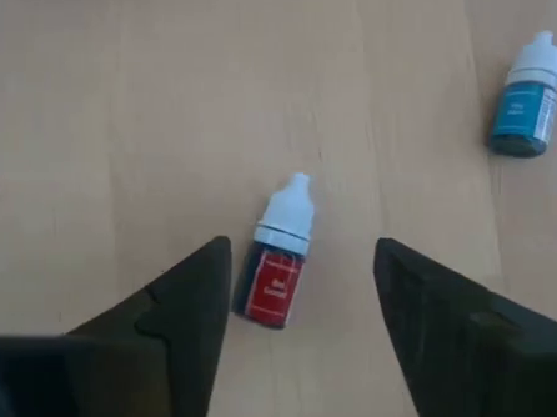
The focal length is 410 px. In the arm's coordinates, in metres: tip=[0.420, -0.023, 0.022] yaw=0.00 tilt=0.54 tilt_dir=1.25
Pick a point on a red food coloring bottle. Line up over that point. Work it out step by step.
Red food coloring bottle: at (279, 269)
Going straight down, the gripper lands at: (286, 265)
Offset right in the image ≈ -0.003 m
Offset up in the image ≈ -0.001 m
Image right, in the arm's axes = (cos(yaw), sin(yaw)) = (cos(0.00), sin(0.00)) = (1.000, 0.000)
Image up, in the arm's axes = (-sin(yaw), cos(yaw)) = (0.000, 1.000)
Move = offset right * image right + offset up * image up = -0.003 * (1.000, 0.000) + (-0.001) * (0.000, 1.000) = (-0.003, -0.001) m
Target = tip + move = (0.420, -0.023) + (-0.003, -0.001) = (0.417, -0.024) m
Length of the move = sqrt((-0.003)^2 + (-0.001)^2) = 0.003 m
Lined up to begin with (within 0.02 m)? 0.003 < 0.02, so yes
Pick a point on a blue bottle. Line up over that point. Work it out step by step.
Blue bottle: at (523, 95)
Going straight down, the gripper lands at: (286, 265)
Offset right in the image ≈ 0.089 m
Offset up in the image ≈ 0.062 m
Image right, in the arm's axes = (cos(yaw), sin(yaw)) = (cos(0.00), sin(0.00)) = (1.000, 0.000)
Image up, in the arm's axes = (-sin(yaw), cos(yaw)) = (0.000, 1.000)
Move = offset right * image right + offset up * image up = 0.089 * (1.000, 0.000) + 0.062 * (0.000, 1.000) = (0.089, 0.062) m
Target = tip + move = (0.420, -0.023) + (0.089, 0.062) = (0.509, 0.039) m
Length of the move = sqrt(0.089^2 + 0.062^2) = 0.108 m
Lined up to begin with (within 0.02 m)? 0.108 >= 0.02, so no
